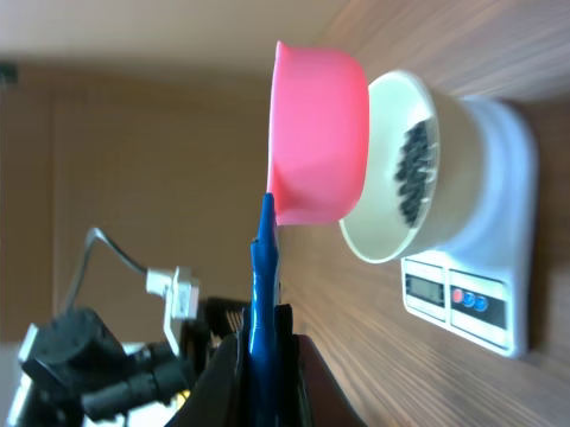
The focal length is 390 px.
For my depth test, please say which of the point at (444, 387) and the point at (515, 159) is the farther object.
The point at (444, 387)

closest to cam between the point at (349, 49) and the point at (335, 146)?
The point at (335, 146)

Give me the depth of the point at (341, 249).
66.2cm

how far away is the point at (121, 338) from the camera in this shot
102.9cm

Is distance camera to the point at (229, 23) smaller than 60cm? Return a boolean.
False

